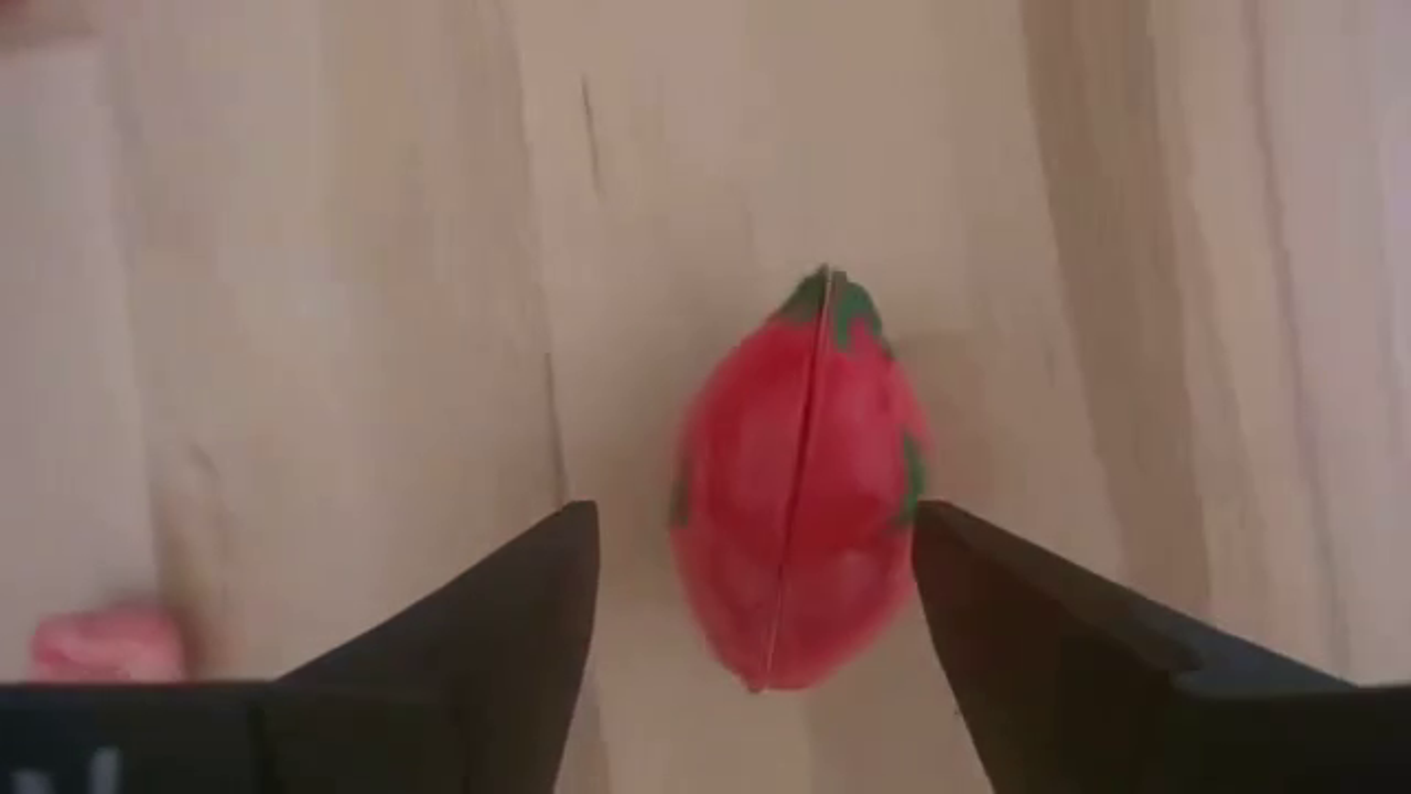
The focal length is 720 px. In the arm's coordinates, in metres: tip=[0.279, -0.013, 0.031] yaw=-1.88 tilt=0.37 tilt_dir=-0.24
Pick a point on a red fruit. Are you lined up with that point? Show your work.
Red fruit: at (799, 508)
Spot straight below the gripper: (768, 515)
Gap right in the picture: about 0.005 m
Gap up in the picture: about 0.002 m
Picture right, in the arm's axes = (cos(yaw), sin(yaw)) = (cos(-1.88), sin(-1.88)) = (-0.304, -0.953)
Picture up, in the arm's axes = (-sin(yaw), cos(yaw)) = (0.953, -0.304)
Move = gap right * picture right + gap up * picture up = 0.005 * (-0.304, -0.953) + 0.002 * (0.953, -0.304) = (0.000, -0.005) m
New position = tip + move = (0.279, -0.013) + (0.000, -0.005) = (0.279, -0.018) m
Distance to move = sqrt(0.000^2 + (-0.005)^2) = 0.005 m
Lined up (within 0.02 m)? 0.005 < 0.02, so yes
